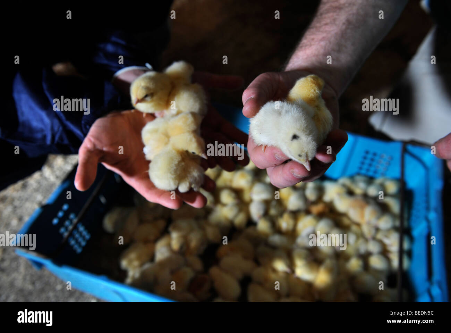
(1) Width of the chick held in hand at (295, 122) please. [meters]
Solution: 0.060
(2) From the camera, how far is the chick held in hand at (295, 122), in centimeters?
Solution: 33.9
